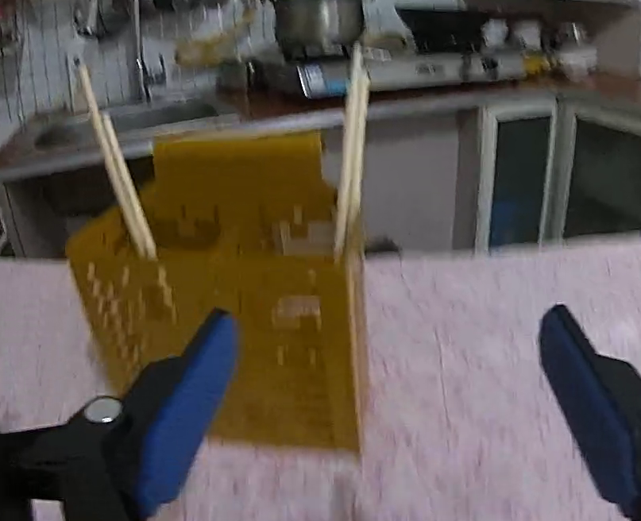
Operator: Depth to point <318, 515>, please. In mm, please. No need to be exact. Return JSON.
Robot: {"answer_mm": 235}
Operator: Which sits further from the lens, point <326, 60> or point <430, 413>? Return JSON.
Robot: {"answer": "point <326, 60>"}
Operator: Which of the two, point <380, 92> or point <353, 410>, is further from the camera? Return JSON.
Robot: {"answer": "point <380, 92>"}
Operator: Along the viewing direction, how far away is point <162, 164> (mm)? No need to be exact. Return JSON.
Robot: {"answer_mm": 283}
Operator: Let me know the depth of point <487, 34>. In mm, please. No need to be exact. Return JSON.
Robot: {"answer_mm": 1448}
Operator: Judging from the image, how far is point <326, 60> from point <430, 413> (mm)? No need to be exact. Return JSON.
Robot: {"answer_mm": 997}
